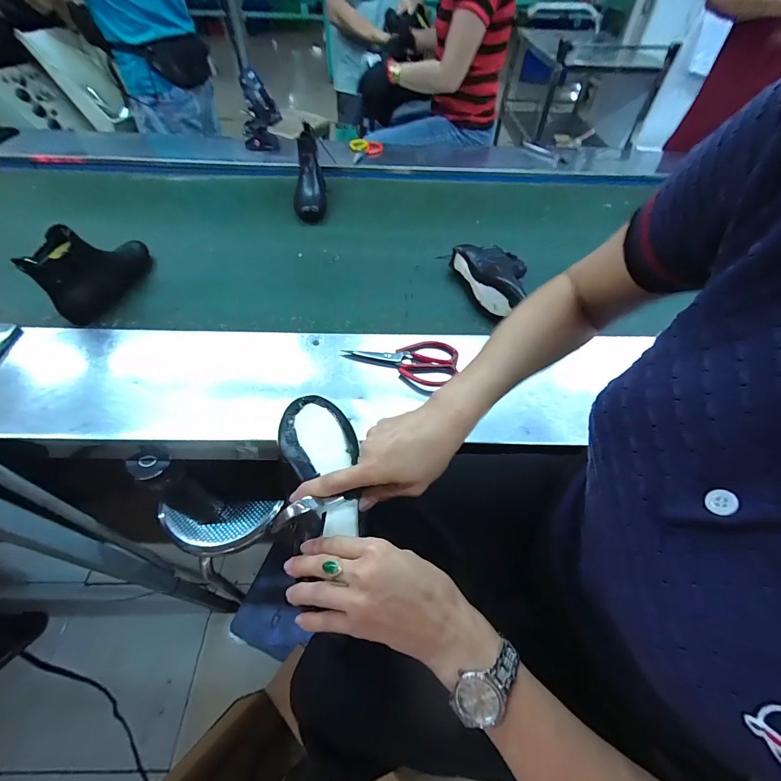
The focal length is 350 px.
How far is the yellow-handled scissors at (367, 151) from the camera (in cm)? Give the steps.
Edges: (349, 148), (383, 148)
True size across the line of sight ~ 11.7 cm
Size in the image = 383 - 349 = 34 px
Depth = focal length * true size / size in the image = 350 * 11.7 / 34 = 120.4 cm
